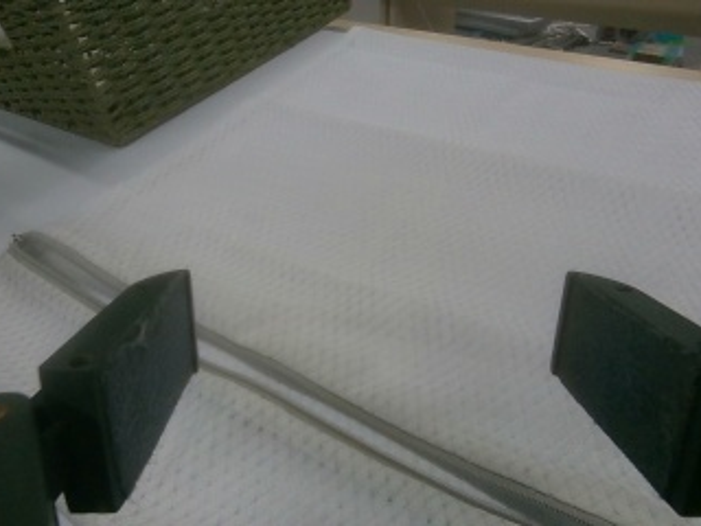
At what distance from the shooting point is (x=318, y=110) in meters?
0.409

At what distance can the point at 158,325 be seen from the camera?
3.15 inches

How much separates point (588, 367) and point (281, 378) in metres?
0.151

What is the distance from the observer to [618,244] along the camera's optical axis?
27.8cm

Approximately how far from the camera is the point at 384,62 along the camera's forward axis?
18.73 inches

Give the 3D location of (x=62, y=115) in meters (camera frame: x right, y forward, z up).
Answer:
(-0.241, 0.386, 0.124)

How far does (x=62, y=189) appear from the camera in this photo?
335 mm

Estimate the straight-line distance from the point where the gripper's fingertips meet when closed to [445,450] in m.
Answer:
0.108

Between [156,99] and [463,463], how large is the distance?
1.180 feet

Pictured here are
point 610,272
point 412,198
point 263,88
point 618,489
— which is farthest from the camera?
point 263,88

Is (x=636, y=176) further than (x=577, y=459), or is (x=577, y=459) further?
(x=636, y=176)

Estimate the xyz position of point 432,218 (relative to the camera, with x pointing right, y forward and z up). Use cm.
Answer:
(5.1, 30.0, 2.8)

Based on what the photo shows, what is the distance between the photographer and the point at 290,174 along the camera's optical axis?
33.9cm

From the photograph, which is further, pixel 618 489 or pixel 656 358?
pixel 618 489

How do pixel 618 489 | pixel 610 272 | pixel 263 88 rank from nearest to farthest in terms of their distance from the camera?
pixel 618 489 < pixel 610 272 < pixel 263 88

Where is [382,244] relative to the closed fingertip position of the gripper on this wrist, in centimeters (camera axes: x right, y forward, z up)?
(1.5, 17.0, 1.7)

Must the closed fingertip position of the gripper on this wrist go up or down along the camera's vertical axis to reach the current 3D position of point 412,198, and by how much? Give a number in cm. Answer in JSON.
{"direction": "up", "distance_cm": 4.9}

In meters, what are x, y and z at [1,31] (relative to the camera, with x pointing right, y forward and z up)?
(-0.274, 0.359, 0.182)

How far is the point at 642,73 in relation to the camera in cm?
43.6

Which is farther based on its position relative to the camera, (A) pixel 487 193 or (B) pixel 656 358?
(A) pixel 487 193

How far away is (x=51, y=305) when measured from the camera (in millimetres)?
253

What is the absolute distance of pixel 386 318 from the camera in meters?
0.242

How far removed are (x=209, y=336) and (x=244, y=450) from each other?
0.213 ft

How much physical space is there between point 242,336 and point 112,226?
5.27 inches

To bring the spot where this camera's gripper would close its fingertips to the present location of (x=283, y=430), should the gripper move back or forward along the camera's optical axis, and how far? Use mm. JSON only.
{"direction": "forward", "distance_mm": 85}

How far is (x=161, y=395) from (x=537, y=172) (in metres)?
0.311

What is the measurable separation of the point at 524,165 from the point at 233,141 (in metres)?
0.220
